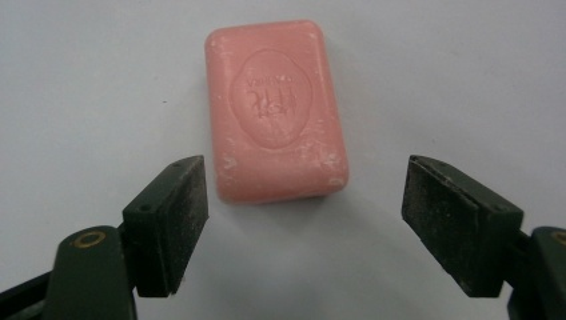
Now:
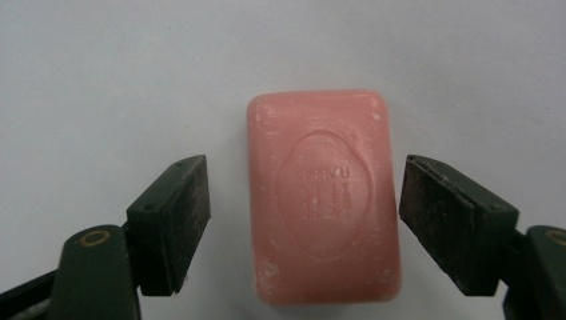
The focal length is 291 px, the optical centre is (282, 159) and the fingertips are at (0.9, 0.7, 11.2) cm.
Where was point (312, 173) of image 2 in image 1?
[260, 80]
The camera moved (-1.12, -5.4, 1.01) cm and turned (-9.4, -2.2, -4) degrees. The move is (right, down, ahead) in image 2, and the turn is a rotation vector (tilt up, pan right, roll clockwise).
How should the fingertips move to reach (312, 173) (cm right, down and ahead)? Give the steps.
Same point in image 1: (260, 80)
Lens distortion: small
Without the rotation = (260, 80) rotated by (9.4, 2.2, 4) degrees = (278, 25)
Disparity in y = 25 - 173 = -148 px
Pixels from centre = 25 - 159 = -134 px
Depth = (focal length * move down - pixels from centre * move ahead) / disparity = (291 * (-5.4) - (-134) * 1.01) / (-148) = (-1571.4 - (-135.34)) / (-148) = -1436.06 / (-148) = 9.7 cm
Right of the camera = (x - centre x) * depth / focal length = (312 - 282) * 9.7 / 291 = 1.0 cm
Down from the camera = (y - centre y) * depth / focal length = (173 - 159) * 9.7 / 291 = 0.5 cm
From the fingertips = (right, down, depth) - fingertips = (1.0, 0.5, 9.7) - (0.9, 0.7, 11.2) = (0.1, -0.2, -1.5) cm
Is that point where the fingertips would close? yes
